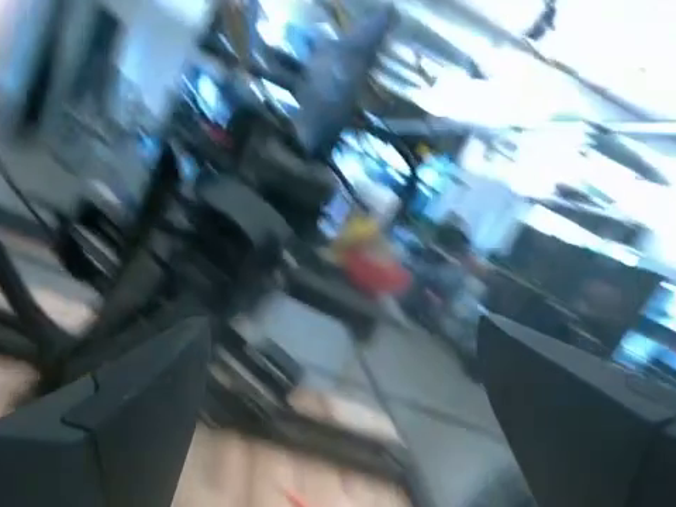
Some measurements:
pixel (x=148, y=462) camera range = 0.07 m
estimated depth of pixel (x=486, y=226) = 5.01 m
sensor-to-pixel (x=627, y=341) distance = 4.60 m
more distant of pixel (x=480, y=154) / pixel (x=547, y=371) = pixel (x=480, y=154)
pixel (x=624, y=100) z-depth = 4.32 m
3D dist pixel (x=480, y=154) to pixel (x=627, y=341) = 2.33 m
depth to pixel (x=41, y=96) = 4.36 m
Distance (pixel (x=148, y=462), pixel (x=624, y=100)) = 5.20 m
